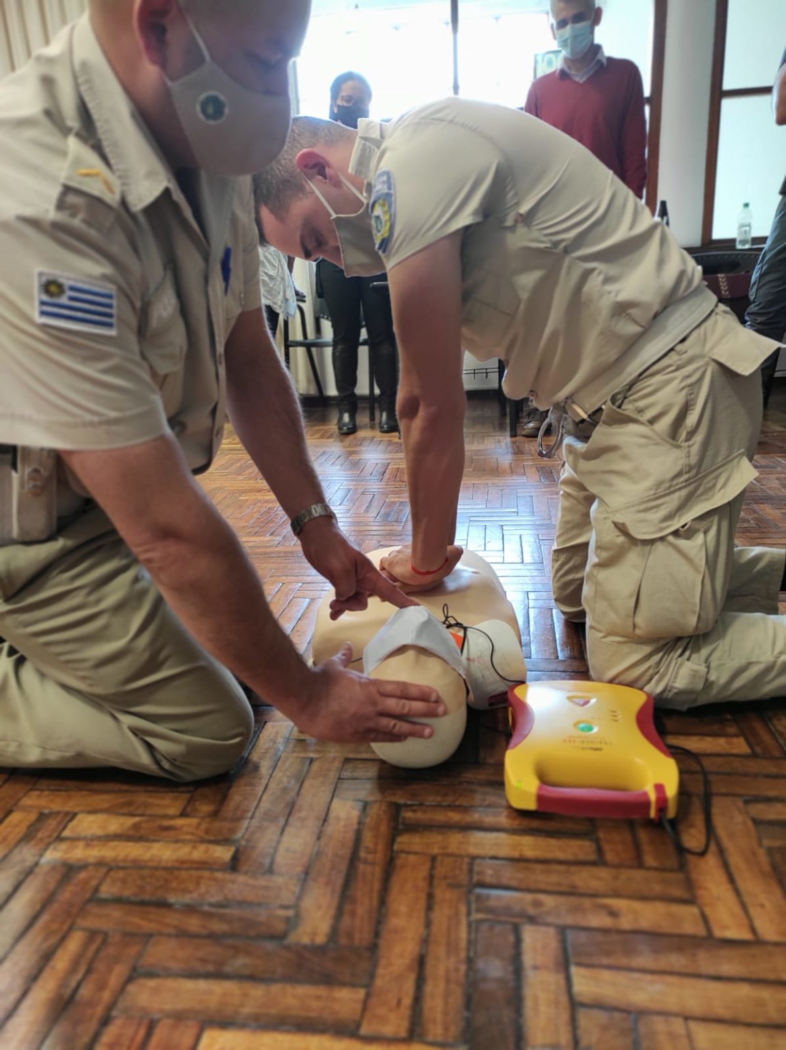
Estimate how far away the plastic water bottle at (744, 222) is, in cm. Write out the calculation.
Edge pixels: (746, 202), (743, 249)
Real size ≈ 24.9 cm
Size in the image = √((746 - 743)² + (249 - 202)²) = 47 px
Focal length ≈ 740 px
Distance = focal length · real size / size in the image = 740 · 24.9 / 47 = 392.0 cm
